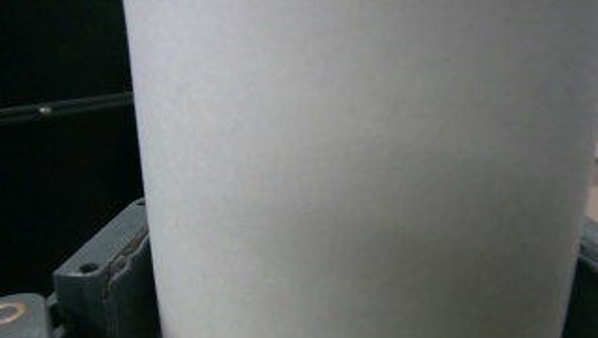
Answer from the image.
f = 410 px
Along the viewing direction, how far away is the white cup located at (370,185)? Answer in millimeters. Approx. 50 mm.
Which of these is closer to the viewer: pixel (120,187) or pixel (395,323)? Pixel (395,323).
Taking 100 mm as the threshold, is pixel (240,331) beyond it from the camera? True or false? False.
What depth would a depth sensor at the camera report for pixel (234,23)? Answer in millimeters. Approx. 48 mm.
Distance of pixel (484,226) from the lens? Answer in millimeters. Approx. 51 mm.
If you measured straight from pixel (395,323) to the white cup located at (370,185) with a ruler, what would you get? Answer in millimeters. Approx. 20 mm.
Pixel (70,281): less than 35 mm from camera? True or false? False.
